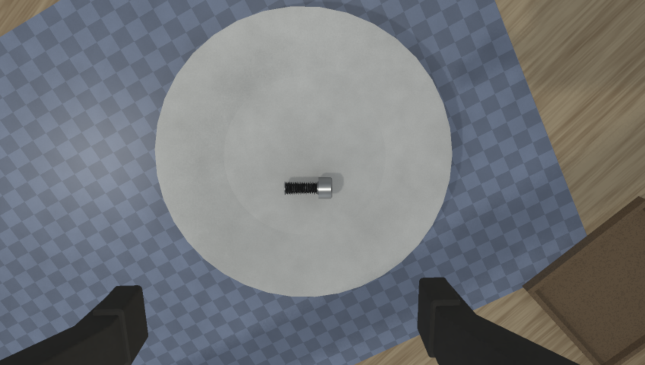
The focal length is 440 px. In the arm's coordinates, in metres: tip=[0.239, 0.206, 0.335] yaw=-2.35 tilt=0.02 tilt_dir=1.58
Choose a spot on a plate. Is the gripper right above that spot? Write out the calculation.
Plate: at (303, 129)
Where the gripper would land: (304, 149)
Error right in the picture ≈ 0.000 m
Error up in the picture ≈ 0.017 m
Picture right, in the arm's axes = (cos(yaw), sin(yaw)) = (cos(-2.35), sin(-2.35)) = (-0.703, -0.711)
Picture up, in the arm's axes = (-sin(yaw), cos(yaw)) = (0.711, -0.703)
Move = error right * picture right + error up * picture up = 0.000 * (-0.703, -0.711) + 0.017 * (0.711, -0.703) = (0.012, -0.012) m
Target = tip + move = (0.239, 0.206) + (0.012, -0.012) = (0.251, 0.194) m
Distance to move = sqrt(0.012^2 + (-0.012)^2) = 0.017 m
Lined up (within 0.02 m)? 0.017 < 0.02, so yes
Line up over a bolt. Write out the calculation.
Bolt: at (318, 188)
Where the gripper would land: (304, 149)
Error right in the picture ≈ 0.011 m
Error up in the picture ≈ -0.031 m
Picture right, in the arm's axes = (cos(yaw), sin(yaw)) = (cos(-2.35), sin(-2.35)) = (-0.703, -0.711)
Picture up, in the arm's axes = (-sin(yaw), cos(yaw)) = (0.711, -0.703)
Move = error right * picture right + error up * picture up = 0.011 * (-0.703, -0.711) + (-0.031) * (0.711, -0.703) = (-0.030, 0.014) m
Target = tip + move = (0.239, 0.206) + (-0.030, 0.014) = (0.209, 0.220) m
Distance to move = sqrt((-0.030)^2 + 0.014^2) = 0.033 m
Lined up before moving (within 0.02 m)? 0.033 >= 0.02, so no
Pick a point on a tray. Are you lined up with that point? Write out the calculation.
Tray: at (600, 288)
Where the gripper would land: (304, 149)
Error right in the picture ≈ 0.278 m
Error up in the picture ≈ -0.141 m
Picture right, in the arm's axes = (cos(yaw), sin(yaw)) = (cos(-2.35), sin(-2.35)) = (-0.703, -0.711)
Picture up, in the arm's axes = (-sin(yaw), cos(yaw)) = (0.711, -0.703)
Move = error right * picture right + error up * picture up = 0.278 * (-0.703, -0.711) + (-0.141) * (0.711, -0.703) = (-0.296, -0.099) m
Target = tip + move = (0.239, 0.206) + (-0.296, -0.099) = (-0.057, 0.107) m
Distance to move = sqrt((-0.296)^2 + (-0.099)^2) = 0.312 m
Lined up (within 0.02 m)? 0.312 >= 0.02, so no
